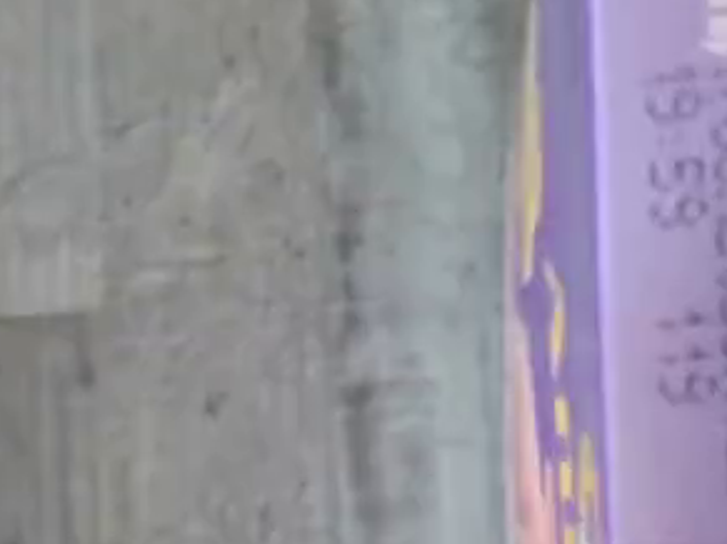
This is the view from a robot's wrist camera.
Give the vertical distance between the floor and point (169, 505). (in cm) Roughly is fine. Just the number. 0
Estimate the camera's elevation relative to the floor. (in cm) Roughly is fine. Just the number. 40
